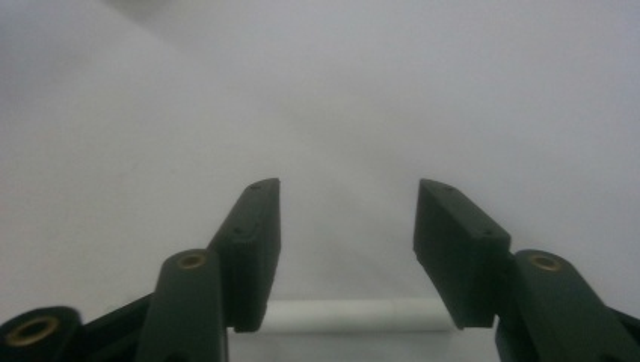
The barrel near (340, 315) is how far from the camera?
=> 0.141 m
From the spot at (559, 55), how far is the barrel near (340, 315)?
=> 0.206 m
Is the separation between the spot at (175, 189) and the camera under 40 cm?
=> Yes
